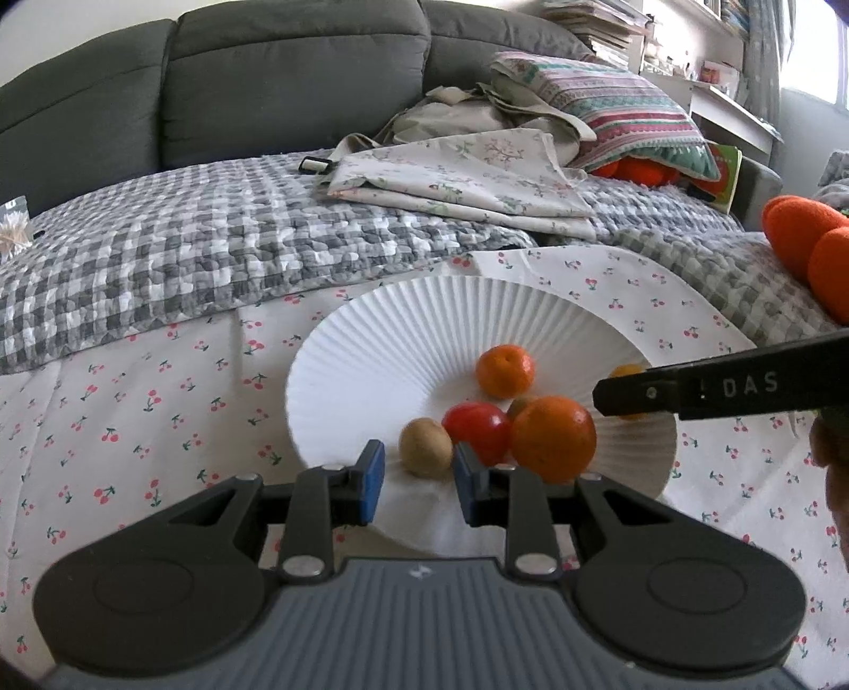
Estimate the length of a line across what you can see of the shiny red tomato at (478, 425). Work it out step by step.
True size ≈ 3.5 cm
Opposite edges: (452, 407), (509, 448)
Size in pixels = √((509 - 452)² + (448 - 407)²) = 70 px
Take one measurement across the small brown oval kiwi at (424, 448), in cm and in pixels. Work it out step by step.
True size ≈ 2.7 cm
Opposite edges: (424, 479), (425, 417)
Size in pixels = √((425 - 424)² + (479 - 417)²) = 62 px
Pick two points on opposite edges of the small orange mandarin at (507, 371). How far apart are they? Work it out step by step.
True size ≈ 3.7 cm
Opposite edges: (475, 375), (535, 369)
Size in pixels = √((535 - 475)² + (375 - 369)²) = 60 px
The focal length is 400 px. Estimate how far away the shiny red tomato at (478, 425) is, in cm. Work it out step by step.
Depth = focal length · true size / size in pixels = 400 · 3.5 / 70 = 20.0 cm
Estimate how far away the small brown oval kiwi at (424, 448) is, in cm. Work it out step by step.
Depth = focal length · true size / size in pixels = 400 · 2.7 / 62 = 17.4 cm
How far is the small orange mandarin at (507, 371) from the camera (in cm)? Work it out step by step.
Depth = focal length · true size / size in pixels = 400 · 3.7 / 60 = 24.7 cm
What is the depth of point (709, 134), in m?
1.05
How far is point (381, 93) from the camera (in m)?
0.68
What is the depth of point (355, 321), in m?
0.25
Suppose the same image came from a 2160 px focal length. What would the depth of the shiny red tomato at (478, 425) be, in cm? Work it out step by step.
Depth = focal length · true size / size in pixels = 2160 · 3.5 / 70 = 108.0 cm
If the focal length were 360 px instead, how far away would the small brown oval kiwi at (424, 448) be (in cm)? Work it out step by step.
Depth = focal length · true size / size in pixels = 360 · 2.7 / 62 = 15.7 cm
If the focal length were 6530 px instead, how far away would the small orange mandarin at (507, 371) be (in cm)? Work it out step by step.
Depth = focal length · true size / size in pixels = 6530 · 3.7 / 60 = 402.7 cm
